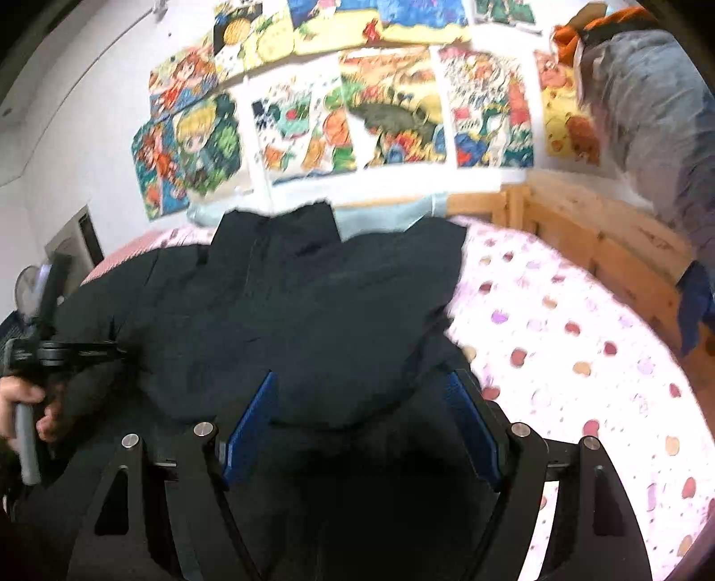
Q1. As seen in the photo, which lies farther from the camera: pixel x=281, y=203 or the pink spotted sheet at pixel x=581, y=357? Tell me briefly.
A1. Pixel x=281, y=203 is further away.

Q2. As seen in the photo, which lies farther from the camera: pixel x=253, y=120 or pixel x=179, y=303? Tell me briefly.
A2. Pixel x=253, y=120 is further away.

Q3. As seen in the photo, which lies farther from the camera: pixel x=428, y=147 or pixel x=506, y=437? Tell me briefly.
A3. Pixel x=428, y=147 is further away.

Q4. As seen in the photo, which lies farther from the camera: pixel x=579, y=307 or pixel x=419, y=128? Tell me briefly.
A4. Pixel x=419, y=128 is further away.

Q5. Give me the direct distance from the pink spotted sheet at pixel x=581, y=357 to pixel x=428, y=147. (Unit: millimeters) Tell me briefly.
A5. Straight line: 674 millimeters.

